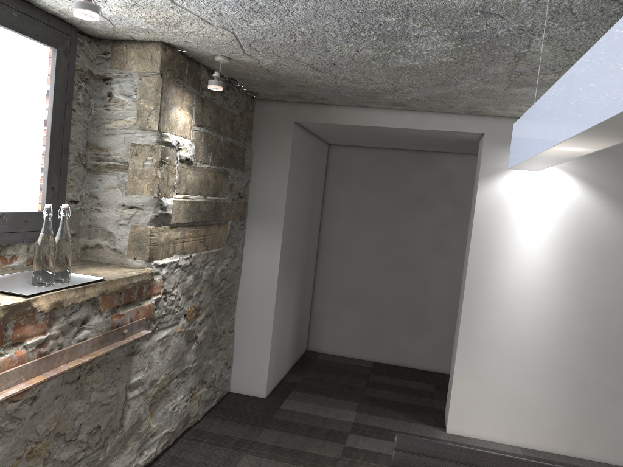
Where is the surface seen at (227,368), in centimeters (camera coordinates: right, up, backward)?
(-60, -98, -389)

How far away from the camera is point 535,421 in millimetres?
3552

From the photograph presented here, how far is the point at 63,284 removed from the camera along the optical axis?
6.67 feet

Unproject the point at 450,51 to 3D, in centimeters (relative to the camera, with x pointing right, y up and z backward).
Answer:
(56, 74, -219)

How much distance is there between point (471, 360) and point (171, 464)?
6.56 feet

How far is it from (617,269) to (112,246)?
3.01 m

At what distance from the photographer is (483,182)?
11.7 feet

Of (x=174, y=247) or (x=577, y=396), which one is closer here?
(x=174, y=247)

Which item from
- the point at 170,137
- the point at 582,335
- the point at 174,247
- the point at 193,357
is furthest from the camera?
the point at 582,335

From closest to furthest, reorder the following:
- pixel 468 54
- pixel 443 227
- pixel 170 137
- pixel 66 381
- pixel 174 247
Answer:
1. pixel 66 381
2. pixel 468 54
3. pixel 170 137
4. pixel 174 247
5. pixel 443 227

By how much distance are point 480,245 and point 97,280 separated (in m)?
2.43

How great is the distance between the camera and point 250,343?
12.9 ft

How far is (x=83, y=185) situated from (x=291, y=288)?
2.06 meters

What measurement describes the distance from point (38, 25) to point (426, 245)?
366 centimetres

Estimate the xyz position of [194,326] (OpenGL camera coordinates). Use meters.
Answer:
(-0.69, -0.55, -3.20)

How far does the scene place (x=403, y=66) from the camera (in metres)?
2.51

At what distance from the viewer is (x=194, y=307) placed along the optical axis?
318cm

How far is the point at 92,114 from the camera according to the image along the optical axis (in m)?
2.61

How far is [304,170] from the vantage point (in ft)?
14.1

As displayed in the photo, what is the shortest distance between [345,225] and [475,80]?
264 centimetres

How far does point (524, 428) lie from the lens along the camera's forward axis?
3.57 m

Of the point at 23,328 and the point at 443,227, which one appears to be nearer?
the point at 23,328

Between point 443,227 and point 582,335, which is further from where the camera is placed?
point 443,227
